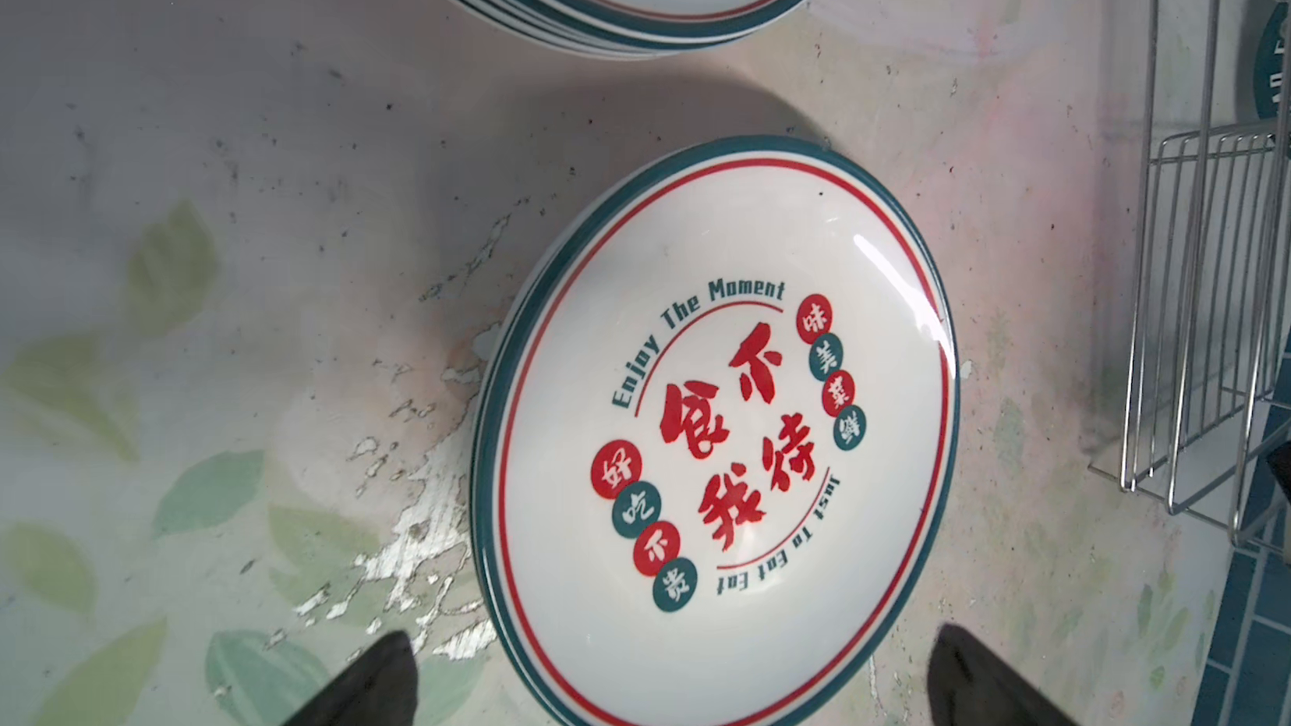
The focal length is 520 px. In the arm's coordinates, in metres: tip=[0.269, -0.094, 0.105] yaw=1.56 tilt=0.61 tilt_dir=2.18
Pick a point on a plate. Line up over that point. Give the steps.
Plate: at (712, 462)
Spot straight below the gripper: (548, 510)
Error right in the image ≈ 0.065 m
Error up in the image ≈ -0.001 m
Image right, in the arm's axes = (cos(yaw), sin(yaw)) = (cos(1.56), sin(1.56)) = (0.011, 1.000)
Image up, in the arm's axes = (-sin(yaw), cos(yaw)) = (-1.000, 0.011)
Move = error right × image right + error up × image up = 0.065 × (0.011, 1.000) + (-0.001) × (-1.000, 0.011) = (0.002, 0.065) m
New position = tip + move = (0.269, -0.094) + (0.002, 0.065) = (0.271, -0.029) m
Distance to move = √(0.002² + 0.065²) = 0.065 m
Lined up before moving (within 0.02 m)? 0.065 ≥ 0.02, so no
